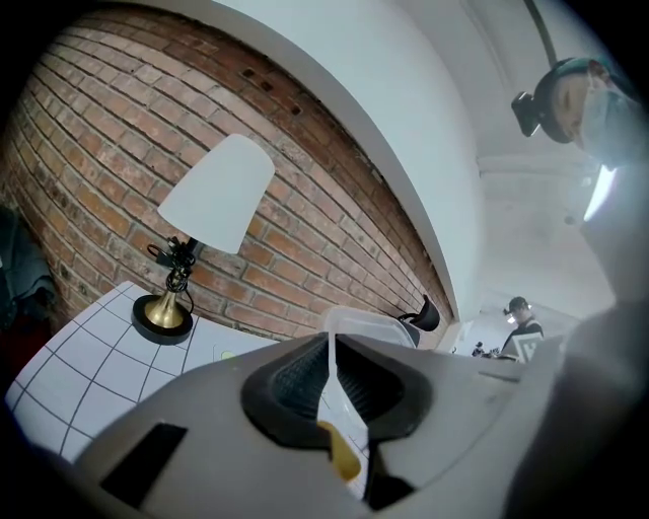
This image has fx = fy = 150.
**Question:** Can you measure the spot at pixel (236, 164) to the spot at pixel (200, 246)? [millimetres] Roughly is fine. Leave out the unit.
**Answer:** 240

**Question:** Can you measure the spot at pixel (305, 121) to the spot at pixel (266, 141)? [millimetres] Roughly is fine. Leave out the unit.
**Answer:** 147

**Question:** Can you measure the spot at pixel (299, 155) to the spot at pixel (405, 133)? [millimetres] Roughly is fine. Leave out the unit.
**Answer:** 366

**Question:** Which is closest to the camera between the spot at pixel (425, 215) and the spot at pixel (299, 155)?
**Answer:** spot at pixel (299, 155)

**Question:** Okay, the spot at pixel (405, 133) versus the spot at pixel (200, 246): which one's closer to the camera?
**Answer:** spot at pixel (200, 246)

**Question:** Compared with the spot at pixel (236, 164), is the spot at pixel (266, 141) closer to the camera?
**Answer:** no

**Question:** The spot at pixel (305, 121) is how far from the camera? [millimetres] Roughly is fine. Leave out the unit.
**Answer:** 369

